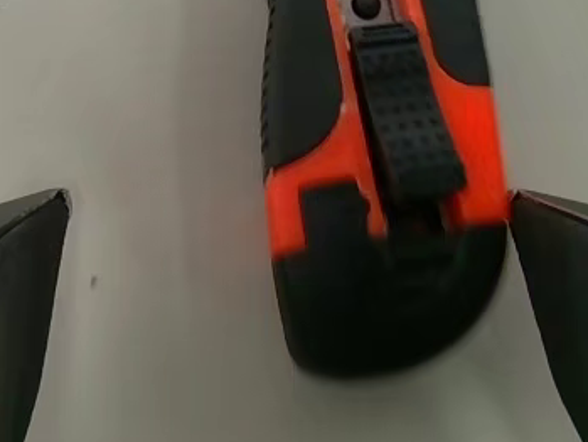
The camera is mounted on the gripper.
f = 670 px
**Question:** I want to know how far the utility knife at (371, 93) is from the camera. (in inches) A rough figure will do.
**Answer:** 4 inches

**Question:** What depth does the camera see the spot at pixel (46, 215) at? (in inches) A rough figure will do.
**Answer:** 3 inches

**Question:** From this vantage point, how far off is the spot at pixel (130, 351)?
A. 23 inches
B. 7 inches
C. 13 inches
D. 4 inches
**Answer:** D. 4 inches

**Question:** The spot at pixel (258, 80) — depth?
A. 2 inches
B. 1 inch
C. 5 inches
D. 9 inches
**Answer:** C. 5 inches

